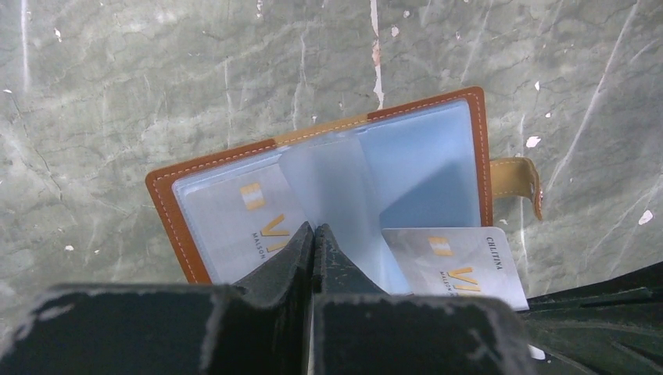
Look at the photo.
Is the card at column 454, row 261 leftward or rightward of the gripper?
Options: right | left
right
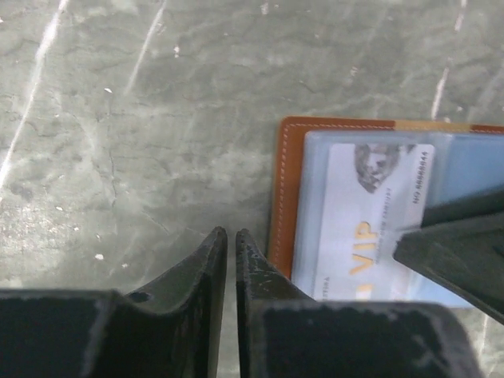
Is the card at column 378, row 173 leftward or rightward of the gripper?
Options: right | left
right
